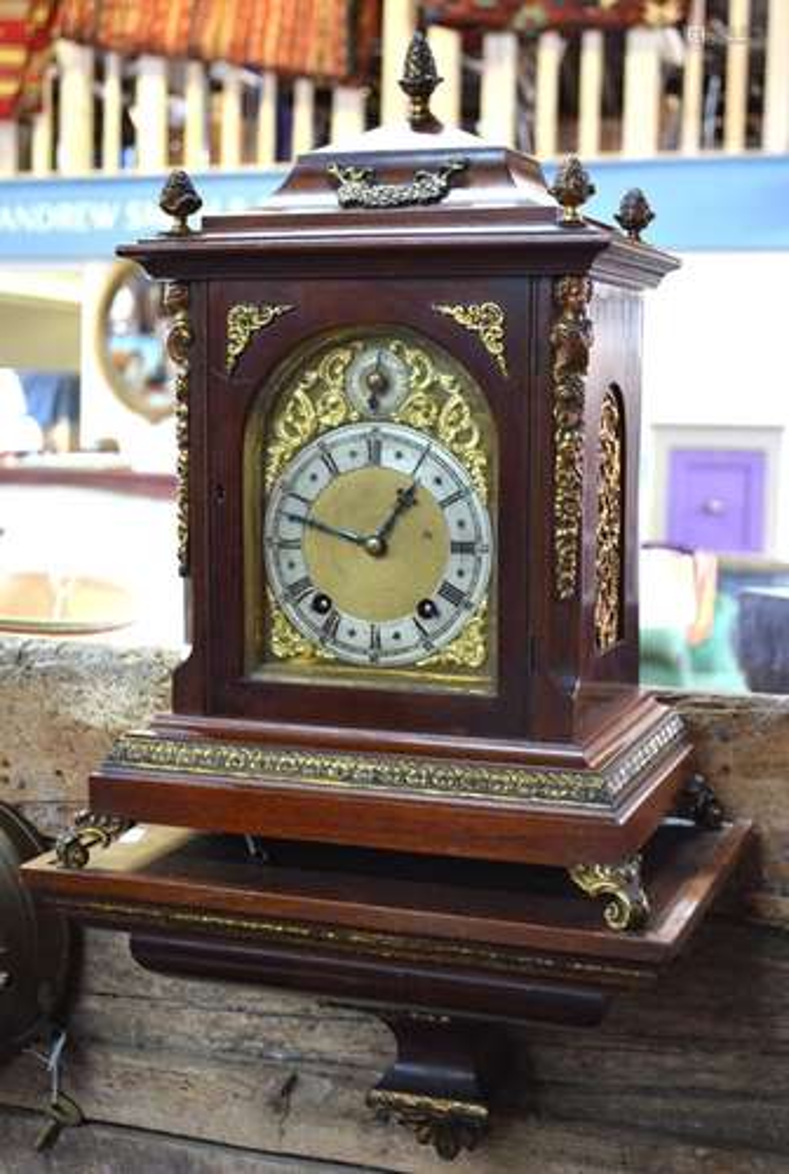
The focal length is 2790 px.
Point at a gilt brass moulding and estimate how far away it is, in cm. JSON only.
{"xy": [398, 766], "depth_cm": 152.8}
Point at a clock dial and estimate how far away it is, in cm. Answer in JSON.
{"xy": [376, 543], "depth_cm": 154.2}
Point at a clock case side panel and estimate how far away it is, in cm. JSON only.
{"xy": [571, 618], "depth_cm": 151.3}
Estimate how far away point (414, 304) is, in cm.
152.3
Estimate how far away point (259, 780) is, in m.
1.547
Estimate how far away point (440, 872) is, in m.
1.570
